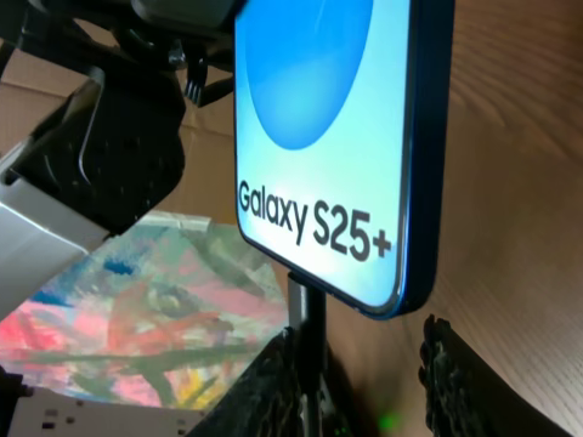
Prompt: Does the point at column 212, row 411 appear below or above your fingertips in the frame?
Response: Below.

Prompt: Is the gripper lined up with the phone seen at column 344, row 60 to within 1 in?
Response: No.

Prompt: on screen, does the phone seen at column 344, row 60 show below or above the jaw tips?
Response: Above.

